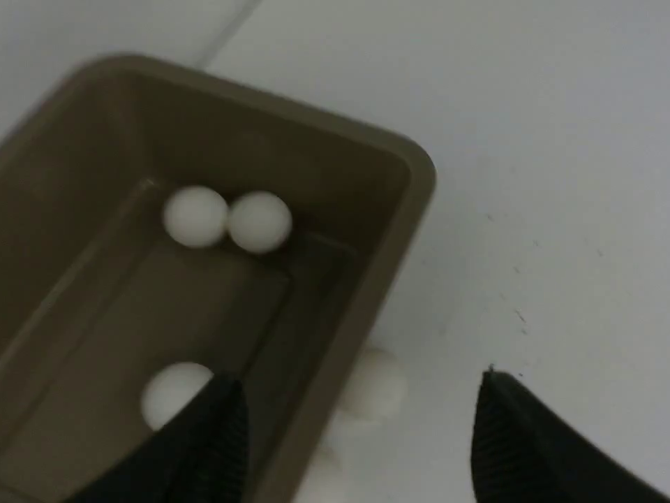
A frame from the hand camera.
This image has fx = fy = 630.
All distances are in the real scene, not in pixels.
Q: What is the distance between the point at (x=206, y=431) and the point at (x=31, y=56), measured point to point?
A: 50.7 centimeters
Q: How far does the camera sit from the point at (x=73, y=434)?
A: 37.0 centimeters
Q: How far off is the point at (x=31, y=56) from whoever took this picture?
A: 51.0 centimeters
